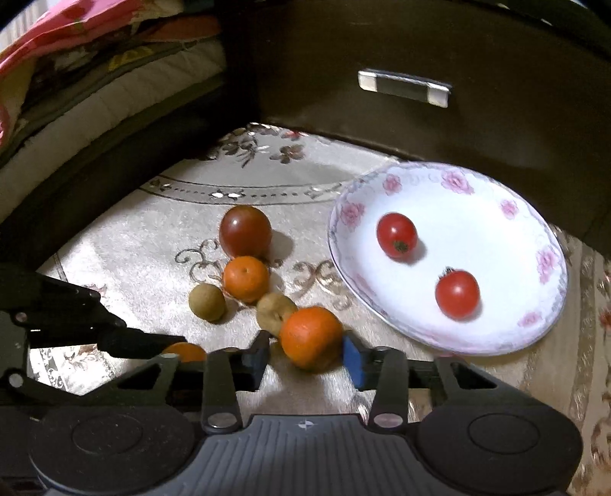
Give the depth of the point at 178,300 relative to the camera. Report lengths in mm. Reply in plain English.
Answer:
Along the camera's viewing axis, the point at 178,300 is 194 millimeters out.
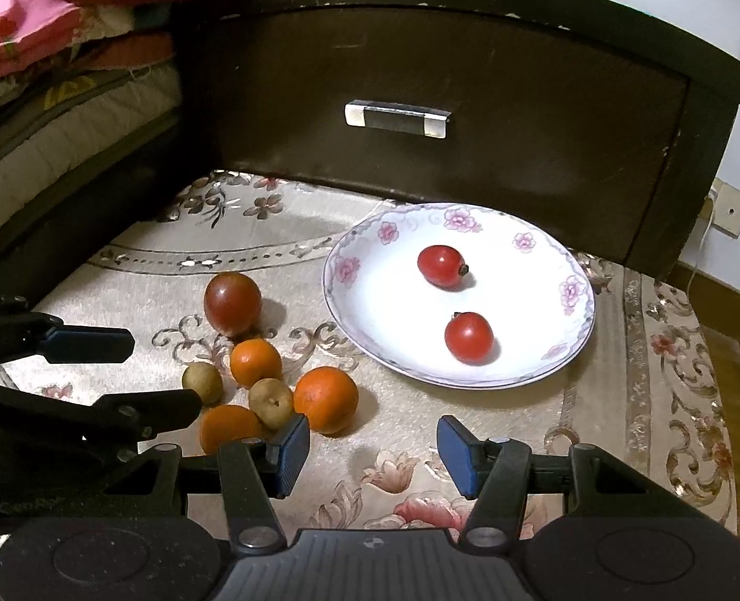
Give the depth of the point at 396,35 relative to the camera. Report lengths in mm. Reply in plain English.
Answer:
Along the camera's viewing axis, the point at 396,35 is 259 millimeters out.
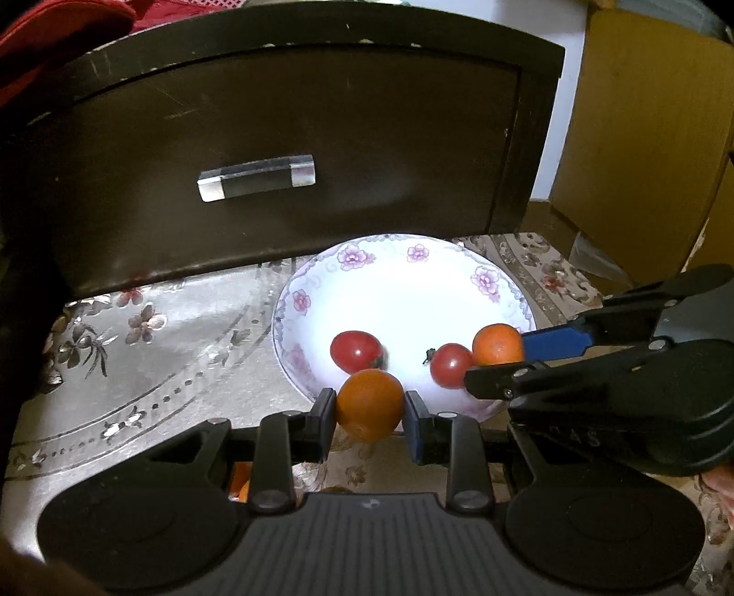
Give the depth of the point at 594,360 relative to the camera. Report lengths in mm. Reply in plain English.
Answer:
Along the camera's viewing axis, the point at 594,360 is 102 millimeters out.
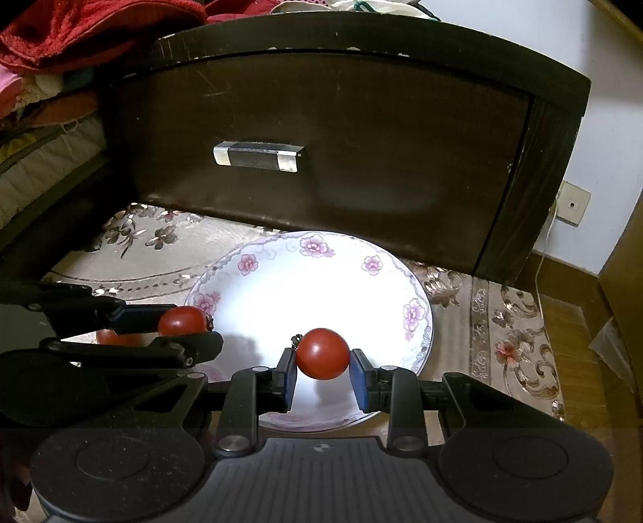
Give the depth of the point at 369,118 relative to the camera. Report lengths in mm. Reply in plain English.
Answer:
Along the camera's viewing axis, the point at 369,118 is 209 millimeters out.
